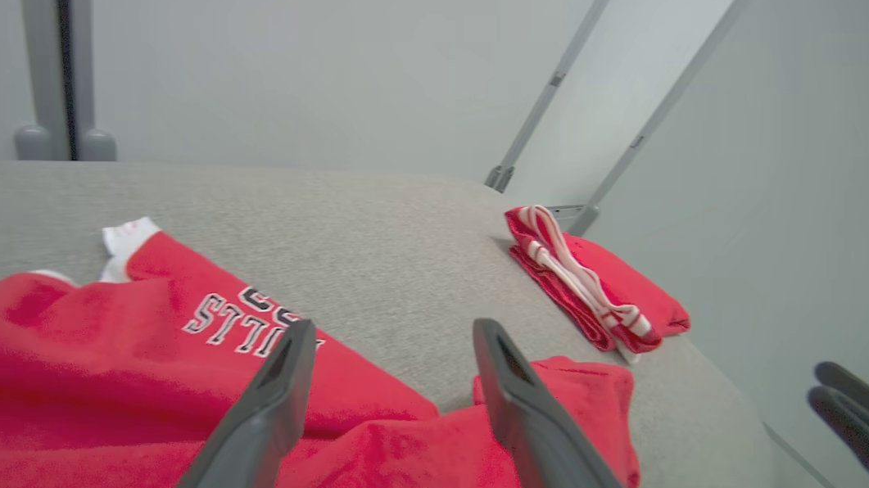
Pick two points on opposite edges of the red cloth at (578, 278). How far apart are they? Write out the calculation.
True span: about 16.2 cm
Endpoints: (508, 224), (659, 341)
Apparent span = sqrt((659 - 508)^2 + (341 - 224)^2) = 191 px
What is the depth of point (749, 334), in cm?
91.6
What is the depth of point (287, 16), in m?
0.572
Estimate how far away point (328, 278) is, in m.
0.257
